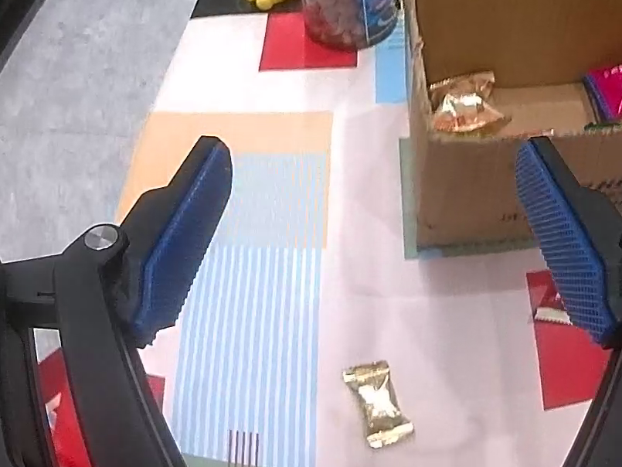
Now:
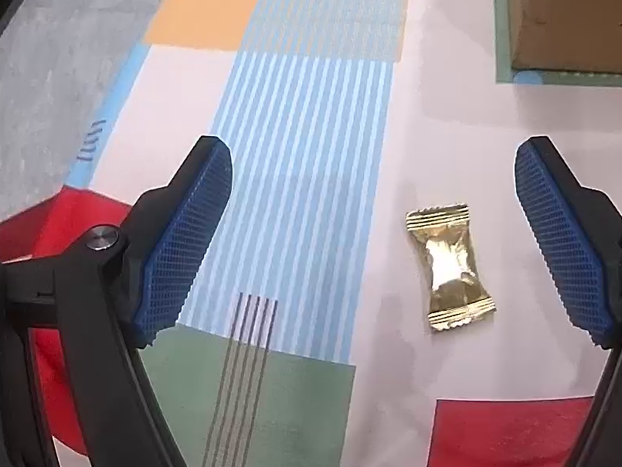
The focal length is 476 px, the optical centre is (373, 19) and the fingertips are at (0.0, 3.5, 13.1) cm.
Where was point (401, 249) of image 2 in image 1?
[342, 393]
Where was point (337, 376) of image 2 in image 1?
out of view
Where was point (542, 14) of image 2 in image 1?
[432, 222]
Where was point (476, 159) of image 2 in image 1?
[392, 325]
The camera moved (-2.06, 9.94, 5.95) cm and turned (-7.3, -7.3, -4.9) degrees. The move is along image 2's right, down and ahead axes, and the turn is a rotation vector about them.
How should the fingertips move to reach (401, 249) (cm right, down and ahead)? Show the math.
Match in image 1: (342, 393)
Lens distortion: too large to triangulate
Depth by eye ~ 21.0 cm
Right of the camera ~ 1.4 cm
Down from the camera ~ 11.1 cm
Offset = (right, down, depth) - fingertips = (1.4, 11.1, 21.0) - (0.0, 3.5, 13.1) = (1.4, 7.6, 7.9) cm
Between the fingers? no
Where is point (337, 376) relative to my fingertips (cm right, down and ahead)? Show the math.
Match in image 1: out of view, so can't triangulate
Depth by eye ~ 16.9 cm
Right of the camera ~ -1.6 cm
Down from the camera ~ 16.0 cm
Offset = (right, down, depth) - fingertips = (-1.6, 16.0, 16.9) - (0.0, 3.5, 13.1) = (-1.6, 12.5, 3.8) cm
Between the fingers? no
